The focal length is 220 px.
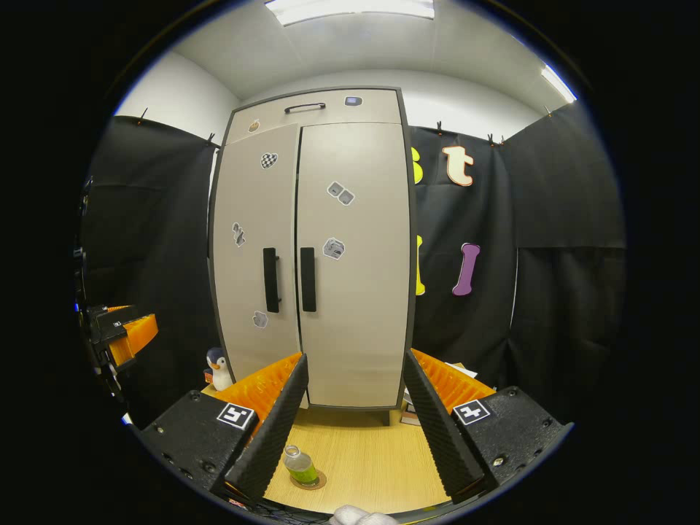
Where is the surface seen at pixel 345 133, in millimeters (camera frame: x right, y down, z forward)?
(-8, -331, 409)

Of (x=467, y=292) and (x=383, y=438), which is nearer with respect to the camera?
(x=383, y=438)

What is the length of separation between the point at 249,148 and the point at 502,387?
1688 mm

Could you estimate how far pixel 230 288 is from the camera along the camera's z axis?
451 millimetres

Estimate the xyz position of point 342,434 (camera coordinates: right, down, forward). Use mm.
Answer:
(-21, 554, 433)

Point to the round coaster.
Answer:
(319,480)

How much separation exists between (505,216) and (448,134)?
0.625 metres

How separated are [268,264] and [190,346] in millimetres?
903

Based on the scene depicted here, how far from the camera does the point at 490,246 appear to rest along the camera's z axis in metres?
0.961

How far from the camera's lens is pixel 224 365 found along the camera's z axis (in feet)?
1.790

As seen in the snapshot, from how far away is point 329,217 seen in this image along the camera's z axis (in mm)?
423

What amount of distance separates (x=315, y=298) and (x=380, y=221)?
0.701ft

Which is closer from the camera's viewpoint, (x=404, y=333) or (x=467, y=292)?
(x=404, y=333)

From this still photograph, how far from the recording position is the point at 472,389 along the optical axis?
0.262 ft

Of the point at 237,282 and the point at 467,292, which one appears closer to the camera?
the point at 237,282

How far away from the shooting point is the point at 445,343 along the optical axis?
990mm

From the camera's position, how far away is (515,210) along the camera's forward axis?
2.988ft

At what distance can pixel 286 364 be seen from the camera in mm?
124
